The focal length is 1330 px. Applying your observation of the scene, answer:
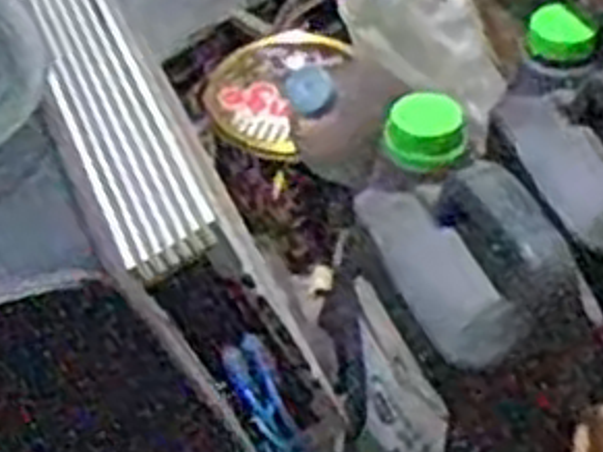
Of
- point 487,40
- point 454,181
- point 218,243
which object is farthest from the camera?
point 487,40

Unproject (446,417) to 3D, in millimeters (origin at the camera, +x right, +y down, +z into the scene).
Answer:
(97, 129, 897)

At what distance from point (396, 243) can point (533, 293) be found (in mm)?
97

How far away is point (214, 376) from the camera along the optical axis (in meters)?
0.835

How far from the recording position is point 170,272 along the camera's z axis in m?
0.763

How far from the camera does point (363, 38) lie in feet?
3.597

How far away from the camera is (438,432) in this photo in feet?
2.941

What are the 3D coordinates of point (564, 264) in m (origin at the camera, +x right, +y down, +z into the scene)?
(0.159, 0.024, 0.827)

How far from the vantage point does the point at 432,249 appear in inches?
34.06

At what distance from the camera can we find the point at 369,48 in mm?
1096

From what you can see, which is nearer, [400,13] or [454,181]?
[454,181]

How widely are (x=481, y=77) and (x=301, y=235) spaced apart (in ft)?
0.708

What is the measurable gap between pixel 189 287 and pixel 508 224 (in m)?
0.201

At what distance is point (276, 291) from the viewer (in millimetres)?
1122

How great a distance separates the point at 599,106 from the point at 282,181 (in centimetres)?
29.8

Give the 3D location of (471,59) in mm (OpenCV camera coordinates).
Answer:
(132, -129, 1074)

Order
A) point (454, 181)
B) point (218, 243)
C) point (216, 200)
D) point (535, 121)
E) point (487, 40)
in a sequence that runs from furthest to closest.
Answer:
point (216, 200)
point (487, 40)
point (535, 121)
point (454, 181)
point (218, 243)

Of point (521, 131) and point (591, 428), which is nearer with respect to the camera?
point (591, 428)

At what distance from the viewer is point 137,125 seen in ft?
3.758

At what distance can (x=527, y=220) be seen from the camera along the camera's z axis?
0.824m

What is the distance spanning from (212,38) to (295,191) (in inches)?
10.65

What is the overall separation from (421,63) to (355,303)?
241 millimetres

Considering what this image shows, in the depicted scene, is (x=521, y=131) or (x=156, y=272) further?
(x=521, y=131)
